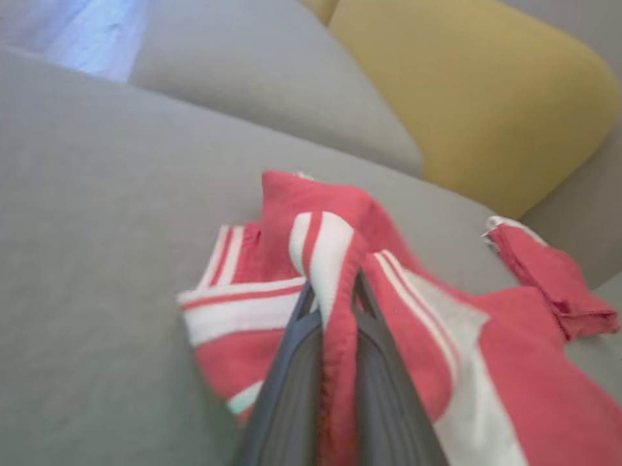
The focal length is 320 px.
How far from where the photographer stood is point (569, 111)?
57.4 cm

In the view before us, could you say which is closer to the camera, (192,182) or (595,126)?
(192,182)

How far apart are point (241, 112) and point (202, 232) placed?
344 millimetres

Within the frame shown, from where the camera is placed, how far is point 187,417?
0.126m

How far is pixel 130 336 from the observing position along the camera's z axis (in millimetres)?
137

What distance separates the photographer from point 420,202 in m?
0.397

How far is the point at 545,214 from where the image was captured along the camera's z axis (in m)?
0.771

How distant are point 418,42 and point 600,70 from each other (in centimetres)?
44.7

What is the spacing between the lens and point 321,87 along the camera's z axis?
60.5cm

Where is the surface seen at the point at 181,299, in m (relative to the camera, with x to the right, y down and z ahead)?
(-0.060, 0.031, 0.150)

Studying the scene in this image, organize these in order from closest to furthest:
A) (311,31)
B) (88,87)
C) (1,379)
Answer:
(1,379), (88,87), (311,31)

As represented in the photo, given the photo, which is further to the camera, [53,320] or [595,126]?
[595,126]

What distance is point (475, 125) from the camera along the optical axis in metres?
0.648

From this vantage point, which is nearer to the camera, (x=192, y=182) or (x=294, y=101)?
(x=192, y=182)

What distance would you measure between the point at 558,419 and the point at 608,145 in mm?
782

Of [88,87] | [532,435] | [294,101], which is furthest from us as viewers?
[294,101]

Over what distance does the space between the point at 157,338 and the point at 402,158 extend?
23.54 inches

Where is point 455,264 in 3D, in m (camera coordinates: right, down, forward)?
(0.149, 0.032, 0.314)

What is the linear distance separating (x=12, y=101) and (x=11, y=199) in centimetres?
9.4

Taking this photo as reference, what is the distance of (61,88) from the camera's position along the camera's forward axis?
0.239 meters

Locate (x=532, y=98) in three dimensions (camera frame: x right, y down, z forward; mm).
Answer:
(420, -257, 572)

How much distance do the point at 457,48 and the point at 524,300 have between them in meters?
0.690

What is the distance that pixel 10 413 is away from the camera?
104 millimetres
